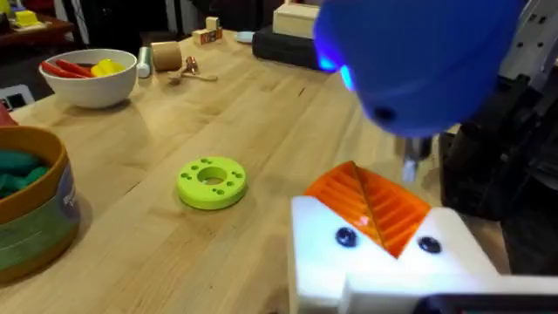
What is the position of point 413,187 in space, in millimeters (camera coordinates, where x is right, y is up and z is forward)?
(193, -39, 447)

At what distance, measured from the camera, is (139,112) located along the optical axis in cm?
57.0

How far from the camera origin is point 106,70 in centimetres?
57.1

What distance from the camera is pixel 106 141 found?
1.611 ft

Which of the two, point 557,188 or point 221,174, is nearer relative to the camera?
point 221,174

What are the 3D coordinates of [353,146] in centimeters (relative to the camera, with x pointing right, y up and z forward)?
(12.7, 2.2, 52.3)

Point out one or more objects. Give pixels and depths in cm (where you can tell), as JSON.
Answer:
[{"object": "green bucket", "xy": [30, 210], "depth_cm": 26.8}, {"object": "green disc", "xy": [212, 181], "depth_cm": 42.5}, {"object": "white bowl", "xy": [90, 73]}, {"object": "white holder", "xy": [453, 244]}]

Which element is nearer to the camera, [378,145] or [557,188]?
[378,145]

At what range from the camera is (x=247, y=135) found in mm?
530

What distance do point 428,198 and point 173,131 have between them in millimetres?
402

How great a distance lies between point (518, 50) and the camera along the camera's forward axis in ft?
1.16

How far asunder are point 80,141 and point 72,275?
250mm

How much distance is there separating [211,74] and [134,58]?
0.19m

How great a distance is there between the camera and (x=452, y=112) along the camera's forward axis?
7.7 centimetres

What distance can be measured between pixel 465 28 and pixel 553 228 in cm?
177.3

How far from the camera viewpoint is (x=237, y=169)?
1.384 ft

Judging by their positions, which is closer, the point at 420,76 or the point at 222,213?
the point at 420,76

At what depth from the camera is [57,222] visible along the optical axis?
30.0cm
